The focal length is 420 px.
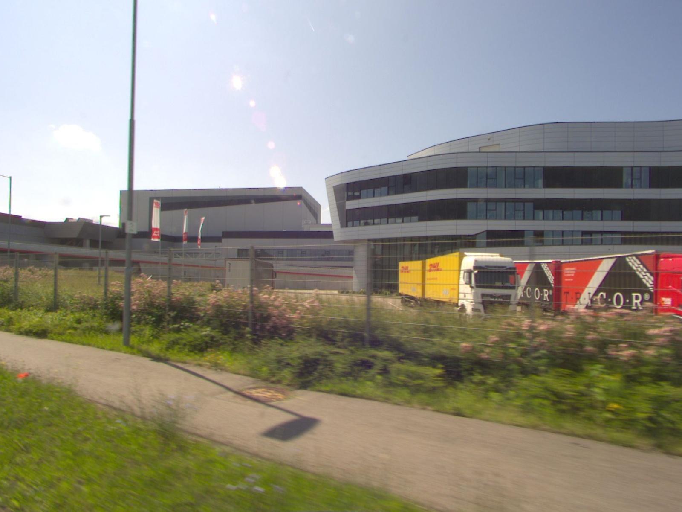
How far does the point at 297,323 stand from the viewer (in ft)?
25.5

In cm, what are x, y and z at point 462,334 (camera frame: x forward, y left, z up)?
(674, -193, -121)

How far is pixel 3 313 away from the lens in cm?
1133

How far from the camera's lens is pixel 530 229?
55433mm

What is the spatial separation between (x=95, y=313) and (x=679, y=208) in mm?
66520

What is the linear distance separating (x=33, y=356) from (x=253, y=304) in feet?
12.8

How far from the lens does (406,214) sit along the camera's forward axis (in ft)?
197

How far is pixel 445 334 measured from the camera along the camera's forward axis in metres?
7.49

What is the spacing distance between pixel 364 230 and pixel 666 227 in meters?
38.8

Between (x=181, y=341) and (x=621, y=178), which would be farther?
(x=621, y=178)

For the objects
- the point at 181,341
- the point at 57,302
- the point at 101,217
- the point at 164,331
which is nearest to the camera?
the point at 181,341

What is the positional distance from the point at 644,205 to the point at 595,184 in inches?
258

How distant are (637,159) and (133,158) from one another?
63641mm

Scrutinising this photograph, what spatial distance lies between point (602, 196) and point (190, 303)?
59644 mm

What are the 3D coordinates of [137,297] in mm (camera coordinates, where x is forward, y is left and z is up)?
(10245, 5093, -996)

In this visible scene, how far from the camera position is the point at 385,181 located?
6260 cm

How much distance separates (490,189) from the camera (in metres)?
55.9

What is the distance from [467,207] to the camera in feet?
184

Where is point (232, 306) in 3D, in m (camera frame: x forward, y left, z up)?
(8.56, 2.26, -1.01)

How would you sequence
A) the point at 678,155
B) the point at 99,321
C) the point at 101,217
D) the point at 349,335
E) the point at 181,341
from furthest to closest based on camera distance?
the point at 678,155, the point at 101,217, the point at 99,321, the point at 181,341, the point at 349,335

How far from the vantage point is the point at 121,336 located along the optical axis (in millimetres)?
9112

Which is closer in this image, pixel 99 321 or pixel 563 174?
pixel 99 321

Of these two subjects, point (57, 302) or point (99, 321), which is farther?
point (57, 302)
